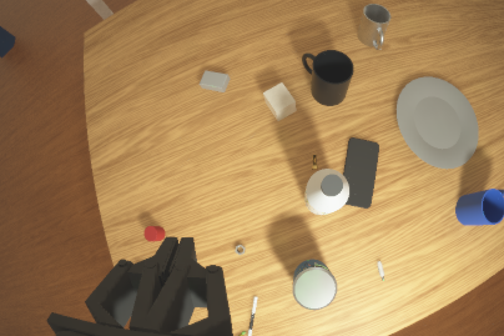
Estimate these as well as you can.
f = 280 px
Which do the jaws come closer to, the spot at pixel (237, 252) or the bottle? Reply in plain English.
Looks like the bottle.
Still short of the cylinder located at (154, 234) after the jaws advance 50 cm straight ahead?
no
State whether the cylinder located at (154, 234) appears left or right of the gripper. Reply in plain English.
The cylinder located at (154, 234)? left.
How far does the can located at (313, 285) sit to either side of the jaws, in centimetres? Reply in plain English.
Best guess: 13.1 cm right.
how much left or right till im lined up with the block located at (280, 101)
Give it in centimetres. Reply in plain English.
Best guess: 9.1 cm right.
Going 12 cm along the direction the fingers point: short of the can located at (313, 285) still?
yes
